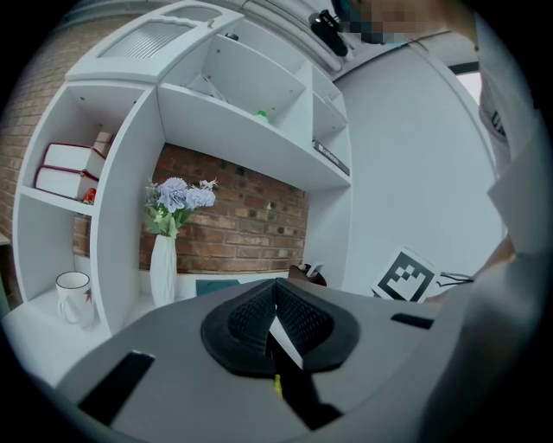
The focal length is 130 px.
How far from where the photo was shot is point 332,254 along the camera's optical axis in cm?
53.8

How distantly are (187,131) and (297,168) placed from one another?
376mm

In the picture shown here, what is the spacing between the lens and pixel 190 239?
44.1 centimetres

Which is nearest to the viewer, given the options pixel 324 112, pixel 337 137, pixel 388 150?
pixel 388 150

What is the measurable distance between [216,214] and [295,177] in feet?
1.192

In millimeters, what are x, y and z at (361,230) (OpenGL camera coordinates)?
(345, -56, -459)

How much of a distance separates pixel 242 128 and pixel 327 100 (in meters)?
0.444

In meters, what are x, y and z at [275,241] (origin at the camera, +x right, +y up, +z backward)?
(0.002, -0.129, -0.655)

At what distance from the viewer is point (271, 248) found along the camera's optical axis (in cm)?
64.3

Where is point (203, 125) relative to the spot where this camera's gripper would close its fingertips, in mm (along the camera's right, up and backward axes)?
(-192, 287, -160)

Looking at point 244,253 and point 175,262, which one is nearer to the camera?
point 175,262

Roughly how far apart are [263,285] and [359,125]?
787 mm

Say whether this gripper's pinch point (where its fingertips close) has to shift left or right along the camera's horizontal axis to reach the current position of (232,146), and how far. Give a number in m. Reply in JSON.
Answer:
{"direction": "left", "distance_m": 0.140}

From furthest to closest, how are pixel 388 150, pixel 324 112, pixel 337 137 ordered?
pixel 337 137 → pixel 324 112 → pixel 388 150

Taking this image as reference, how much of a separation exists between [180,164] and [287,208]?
53.8 centimetres

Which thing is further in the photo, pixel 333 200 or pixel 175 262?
pixel 333 200

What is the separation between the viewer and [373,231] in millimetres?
421

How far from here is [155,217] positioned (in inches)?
9.35

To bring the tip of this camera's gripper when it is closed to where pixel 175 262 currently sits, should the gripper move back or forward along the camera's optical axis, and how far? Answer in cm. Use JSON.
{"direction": "forward", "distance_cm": 19.4}

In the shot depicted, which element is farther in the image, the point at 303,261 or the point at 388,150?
the point at 303,261

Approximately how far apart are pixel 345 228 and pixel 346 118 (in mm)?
548

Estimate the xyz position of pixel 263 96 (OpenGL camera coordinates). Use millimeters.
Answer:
(-51, 521, -444)

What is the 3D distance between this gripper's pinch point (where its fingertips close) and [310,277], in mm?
493

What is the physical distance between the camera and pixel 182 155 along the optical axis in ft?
1.368

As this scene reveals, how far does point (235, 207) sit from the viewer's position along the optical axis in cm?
54.3

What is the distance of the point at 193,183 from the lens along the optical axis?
44.8 cm

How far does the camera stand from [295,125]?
40.9 cm
